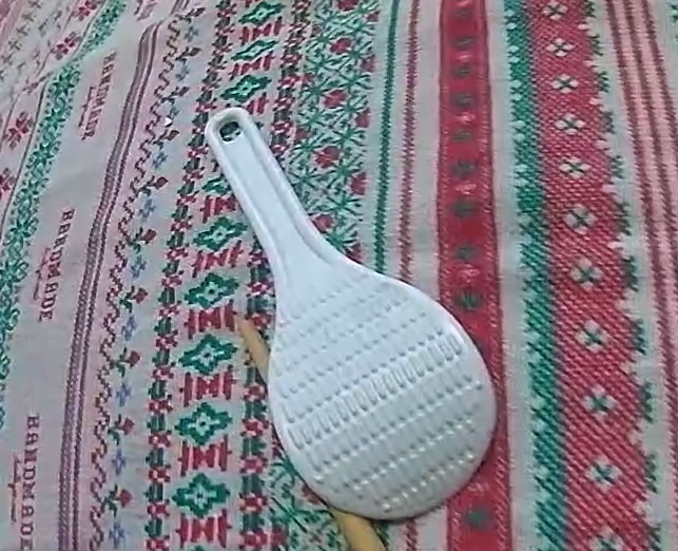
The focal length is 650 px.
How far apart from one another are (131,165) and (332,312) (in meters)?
0.107

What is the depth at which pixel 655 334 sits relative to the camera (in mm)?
127

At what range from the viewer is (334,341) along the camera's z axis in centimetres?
14.3

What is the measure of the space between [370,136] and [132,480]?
0.363 ft

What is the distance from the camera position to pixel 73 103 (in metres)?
0.247

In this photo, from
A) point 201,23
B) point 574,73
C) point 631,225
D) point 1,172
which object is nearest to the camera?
point 631,225

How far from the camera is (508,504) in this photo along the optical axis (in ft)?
0.408

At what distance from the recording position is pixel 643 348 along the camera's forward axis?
127 millimetres

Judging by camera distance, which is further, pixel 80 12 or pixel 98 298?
pixel 80 12

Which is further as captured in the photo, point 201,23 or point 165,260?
point 201,23

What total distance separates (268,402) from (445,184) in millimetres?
69

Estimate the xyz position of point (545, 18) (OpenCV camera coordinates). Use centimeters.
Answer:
(5.5, -8.0, 17.7)

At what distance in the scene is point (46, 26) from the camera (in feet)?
1.025

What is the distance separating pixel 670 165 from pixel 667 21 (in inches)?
2.04

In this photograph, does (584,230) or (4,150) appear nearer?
(584,230)

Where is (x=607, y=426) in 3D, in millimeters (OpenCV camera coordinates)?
(55, 30, 124)

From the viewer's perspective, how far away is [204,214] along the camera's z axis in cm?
18.9

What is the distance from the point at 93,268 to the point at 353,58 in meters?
0.101

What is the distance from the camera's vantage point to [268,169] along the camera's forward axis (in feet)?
0.600

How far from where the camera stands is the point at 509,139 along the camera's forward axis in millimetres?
160

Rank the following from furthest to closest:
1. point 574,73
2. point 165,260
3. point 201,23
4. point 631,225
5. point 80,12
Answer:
point 80,12, point 201,23, point 165,260, point 574,73, point 631,225

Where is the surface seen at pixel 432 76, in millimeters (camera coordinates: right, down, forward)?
(24, -58, 180)

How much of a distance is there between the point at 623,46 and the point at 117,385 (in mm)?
167
